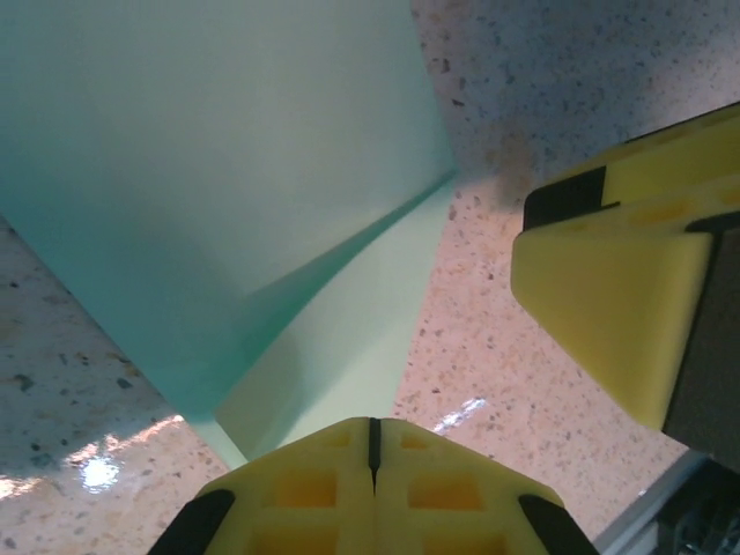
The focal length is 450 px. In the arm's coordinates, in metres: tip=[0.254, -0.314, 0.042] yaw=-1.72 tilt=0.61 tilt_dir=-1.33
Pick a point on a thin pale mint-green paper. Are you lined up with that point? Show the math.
Thin pale mint-green paper: at (220, 162)
Spot straight below the gripper: (311, 380)
Offset right in the image ≈ -0.019 m
Offset up in the image ≈ 0.056 m
Image right, in the arm's axes = (cos(yaw), sin(yaw)) = (cos(-1.72), sin(-1.72)) = (-0.149, -0.989)
Image up, in the arm's axes = (-sin(yaw), cos(yaw)) = (0.989, -0.149)
Move = offset right · image right + offset up · image up = -0.019 · (-0.149, -0.989) + 0.056 · (0.989, -0.149) = (0.058, 0.010) m
New position = tip + move = (0.254, -0.314) + (0.058, 0.010) = (0.312, -0.304) m
Length of the move = √(0.058² + 0.010²) = 0.059 m
Lined up (within 0.02 m)? 0.059 ≥ 0.02, so no
